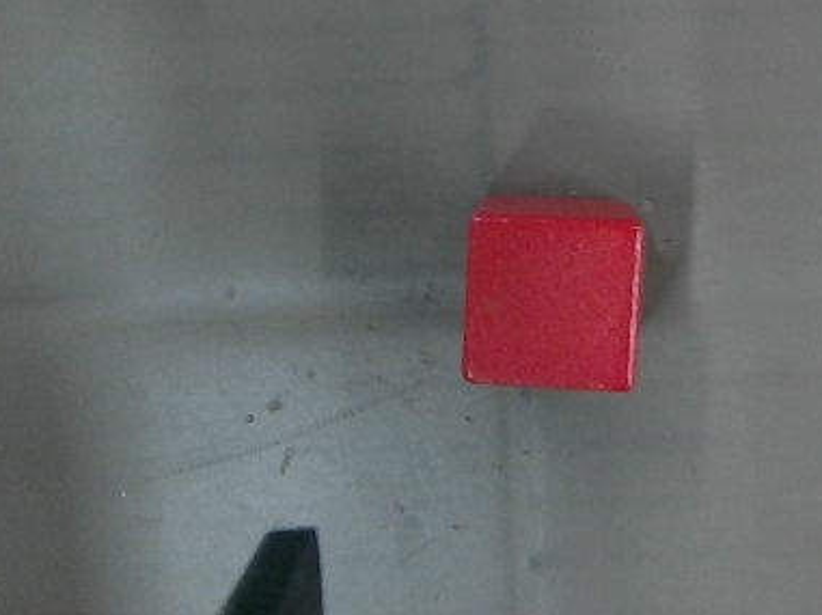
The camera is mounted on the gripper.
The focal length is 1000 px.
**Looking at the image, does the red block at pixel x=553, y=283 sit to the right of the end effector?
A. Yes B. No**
B. No

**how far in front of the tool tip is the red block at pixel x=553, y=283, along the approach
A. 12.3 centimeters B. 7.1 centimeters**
A. 12.3 centimeters

